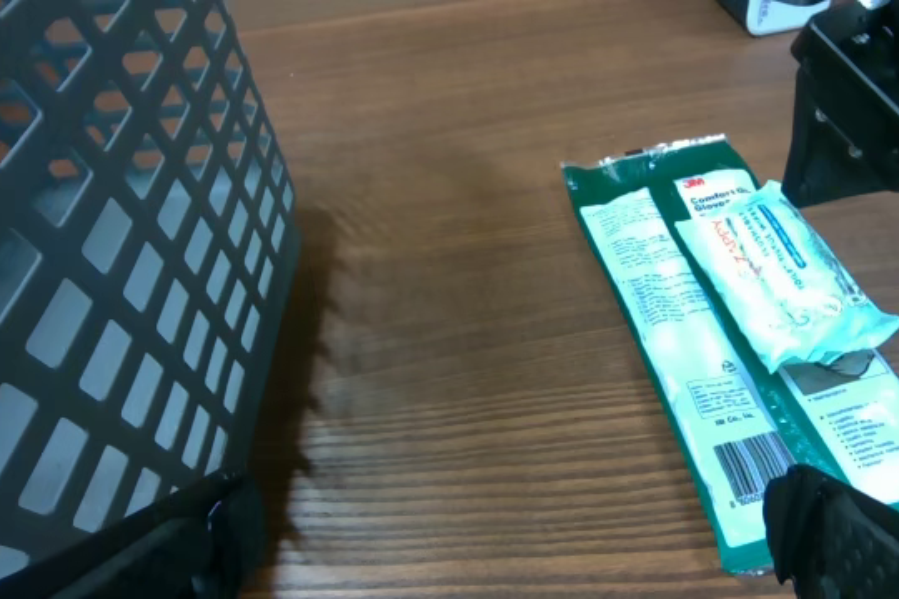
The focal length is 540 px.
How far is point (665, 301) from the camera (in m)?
0.335
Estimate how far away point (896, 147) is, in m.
0.186
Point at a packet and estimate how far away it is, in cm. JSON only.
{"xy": [808, 316], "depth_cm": 29.3}
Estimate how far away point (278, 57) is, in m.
0.578
